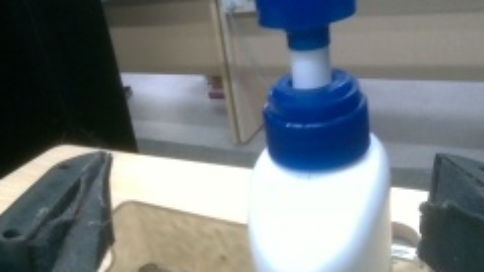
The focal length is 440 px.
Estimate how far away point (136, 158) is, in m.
0.644
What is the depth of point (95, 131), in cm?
165.3
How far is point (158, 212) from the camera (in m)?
0.388
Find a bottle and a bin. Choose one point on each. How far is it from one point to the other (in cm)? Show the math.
Bottle: at (319, 248), depth ≈ 13.0 cm
Bin: at (136, 212), depth ≈ 40.3 cm
Offset across the image ≈ 11.5 cm
Depth offset = 40.3 - 13.0 = 27.3 cm
Straight-line distance = √(offset across the image² + depth offset²) = √(11.5² + 27.3²) = 29.6 cm
